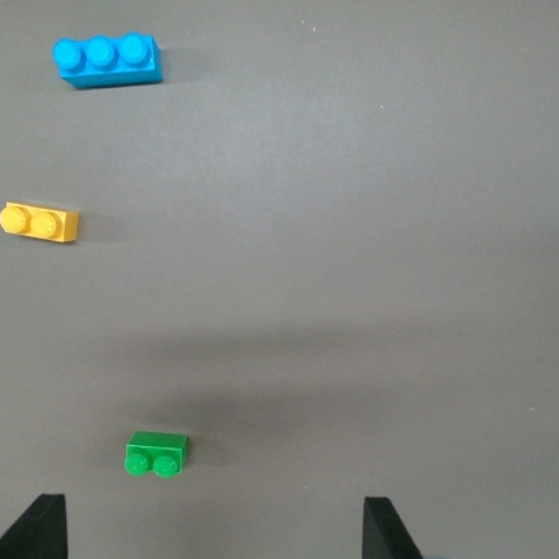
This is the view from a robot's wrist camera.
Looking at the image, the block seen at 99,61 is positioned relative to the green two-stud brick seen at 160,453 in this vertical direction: up.
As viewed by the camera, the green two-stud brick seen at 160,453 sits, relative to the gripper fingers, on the left.
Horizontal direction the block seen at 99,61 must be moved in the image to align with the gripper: right.
